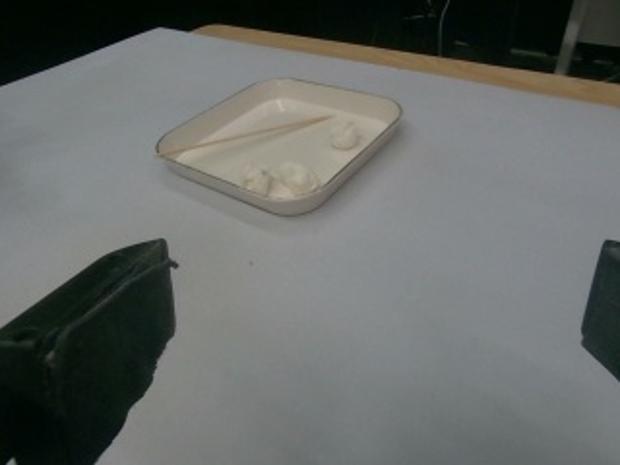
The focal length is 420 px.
- Pick the nearer of pixel (295, 66) and the tray seen at (223, 183).
- The tray seen at (223, 183).
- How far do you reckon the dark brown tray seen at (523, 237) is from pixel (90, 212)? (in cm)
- No dark brown tray in view.
